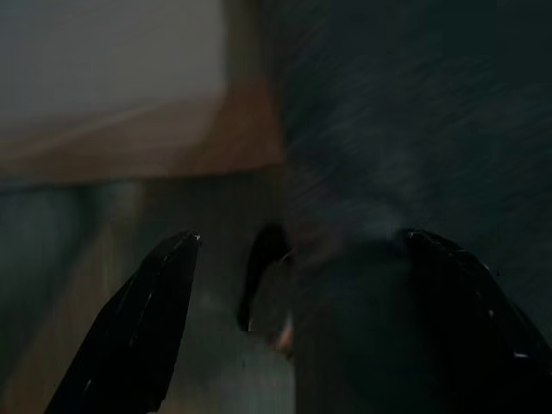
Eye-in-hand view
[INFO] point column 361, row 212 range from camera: 110 millimetres
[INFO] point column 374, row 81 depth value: 116 millimetres
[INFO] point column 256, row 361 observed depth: 595 millimetres
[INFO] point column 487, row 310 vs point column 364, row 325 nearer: point column 487, row 310
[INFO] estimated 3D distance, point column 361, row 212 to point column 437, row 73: 51 millimetres
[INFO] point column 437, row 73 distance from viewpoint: 112 millimetres
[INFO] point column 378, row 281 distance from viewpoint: 102 millimetres
